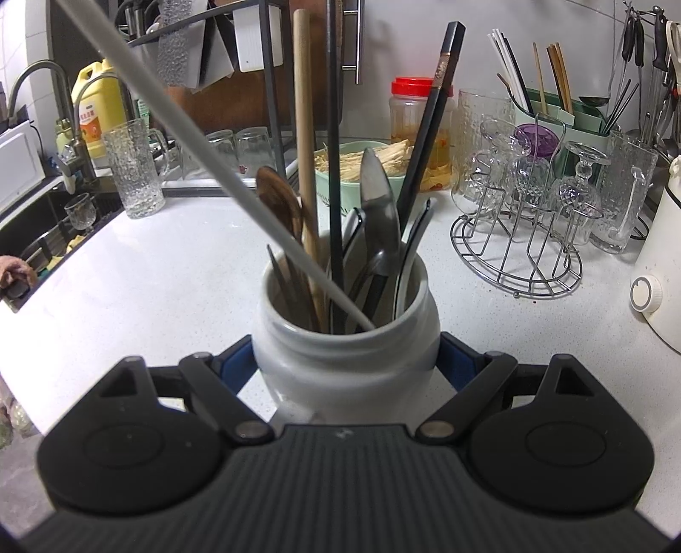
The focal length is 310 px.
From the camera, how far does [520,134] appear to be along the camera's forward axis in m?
0.29

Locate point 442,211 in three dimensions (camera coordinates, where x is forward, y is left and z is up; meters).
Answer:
(0.409, -0.133, 0.068)

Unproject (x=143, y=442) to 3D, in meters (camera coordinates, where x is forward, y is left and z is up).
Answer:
(0.044, 0.039, -0.035)

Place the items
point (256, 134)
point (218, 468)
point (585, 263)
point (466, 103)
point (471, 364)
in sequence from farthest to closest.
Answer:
1. point (256, 134)
2. point (466, 103)
3. point (585, 263)
4. point (471, 364)
5. point (218, 468)

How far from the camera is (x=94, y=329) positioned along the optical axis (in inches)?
10.03

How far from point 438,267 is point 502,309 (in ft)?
0.27

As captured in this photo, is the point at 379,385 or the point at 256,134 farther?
the point at 256,134

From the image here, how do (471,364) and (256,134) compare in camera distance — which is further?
(256,134)

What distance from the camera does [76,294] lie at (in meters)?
0.30

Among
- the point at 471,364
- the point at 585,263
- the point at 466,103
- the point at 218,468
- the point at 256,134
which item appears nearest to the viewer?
the point at 218,468

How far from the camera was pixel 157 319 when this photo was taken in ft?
0.89

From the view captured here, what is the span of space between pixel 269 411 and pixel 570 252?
1.208ft

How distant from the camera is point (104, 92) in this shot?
1.897 feet

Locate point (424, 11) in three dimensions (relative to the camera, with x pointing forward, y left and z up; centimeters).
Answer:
(36.9, -12.5, 39.6)

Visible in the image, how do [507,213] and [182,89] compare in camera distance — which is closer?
[507,213]

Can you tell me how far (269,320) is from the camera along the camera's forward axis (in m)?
0.10

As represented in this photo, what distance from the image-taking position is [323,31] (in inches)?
15.46

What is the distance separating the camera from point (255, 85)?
44.8 cm

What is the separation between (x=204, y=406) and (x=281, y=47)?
464 millimetres

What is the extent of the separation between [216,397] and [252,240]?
324 millimetres

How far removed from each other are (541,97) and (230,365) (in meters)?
0.50

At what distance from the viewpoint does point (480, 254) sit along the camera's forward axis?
0.33m

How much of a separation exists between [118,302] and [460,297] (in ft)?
1.21
